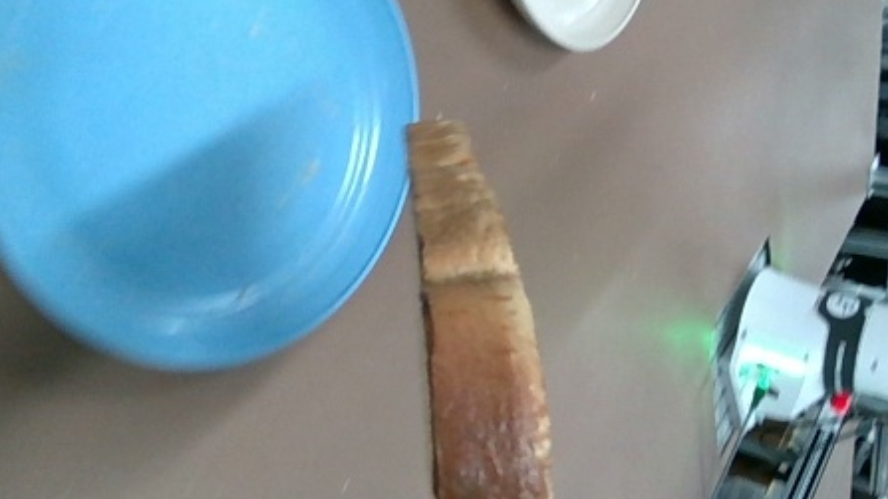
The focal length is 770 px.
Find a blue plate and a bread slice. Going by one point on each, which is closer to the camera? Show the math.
Blue plate: at (189, 80), depth ≈ 31.5 cm
Bread slice: at (489, 422), depth ≈ 11.2 cm
Compare the depths: 11.2 < 31.5
Closer: bread slice
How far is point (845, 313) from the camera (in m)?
0.93
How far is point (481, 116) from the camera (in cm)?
48.9
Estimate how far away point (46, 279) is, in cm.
27.3
